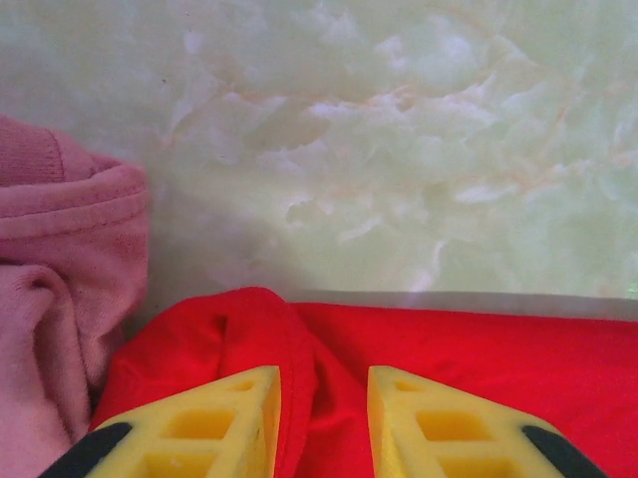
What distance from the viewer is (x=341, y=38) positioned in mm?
142

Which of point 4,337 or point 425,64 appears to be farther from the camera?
point 425,64

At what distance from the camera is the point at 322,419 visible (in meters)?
0.137

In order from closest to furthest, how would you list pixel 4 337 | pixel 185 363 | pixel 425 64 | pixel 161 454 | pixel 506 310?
pixel 161 454, pixel 4 337, pixel 185 363, pixel 425 64, pixel 506 310

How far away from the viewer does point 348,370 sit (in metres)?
0.143

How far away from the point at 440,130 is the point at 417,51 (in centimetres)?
3.2

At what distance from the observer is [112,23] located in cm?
12.4

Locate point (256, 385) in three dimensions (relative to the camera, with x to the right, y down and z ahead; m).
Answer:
(-0.012, 0.029, 0.078)

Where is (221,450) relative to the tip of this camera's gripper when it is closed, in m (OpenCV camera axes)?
(-0.015, 0.001, -0.038)

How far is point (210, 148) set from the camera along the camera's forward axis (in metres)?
0.136

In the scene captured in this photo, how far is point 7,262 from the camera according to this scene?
0.097 metres

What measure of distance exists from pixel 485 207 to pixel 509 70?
5.7cm

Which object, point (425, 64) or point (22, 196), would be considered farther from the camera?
point (425, 64)

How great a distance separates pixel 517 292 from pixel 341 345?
0.286 ft

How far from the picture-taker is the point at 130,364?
110mm

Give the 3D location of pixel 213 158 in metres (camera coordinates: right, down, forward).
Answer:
(-0.037, -0.028, 0.137)

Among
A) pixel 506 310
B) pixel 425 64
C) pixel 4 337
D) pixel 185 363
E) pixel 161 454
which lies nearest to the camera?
pixel 161 454

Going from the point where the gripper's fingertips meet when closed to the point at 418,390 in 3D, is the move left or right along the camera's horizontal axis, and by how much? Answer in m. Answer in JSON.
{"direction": "right", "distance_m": 0.018}

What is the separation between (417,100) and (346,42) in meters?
0.035

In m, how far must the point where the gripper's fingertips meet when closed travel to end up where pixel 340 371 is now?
0.048

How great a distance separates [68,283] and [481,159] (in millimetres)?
154

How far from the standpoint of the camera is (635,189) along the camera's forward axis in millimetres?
184

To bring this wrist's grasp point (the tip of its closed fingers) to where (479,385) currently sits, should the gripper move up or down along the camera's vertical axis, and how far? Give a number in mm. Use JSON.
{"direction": "down", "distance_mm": 30}

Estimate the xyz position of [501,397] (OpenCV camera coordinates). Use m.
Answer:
(0.076, 0.067, 0.162)

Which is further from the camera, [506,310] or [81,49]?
[506,310]

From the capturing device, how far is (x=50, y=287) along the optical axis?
98 mm

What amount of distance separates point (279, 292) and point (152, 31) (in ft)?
0.325
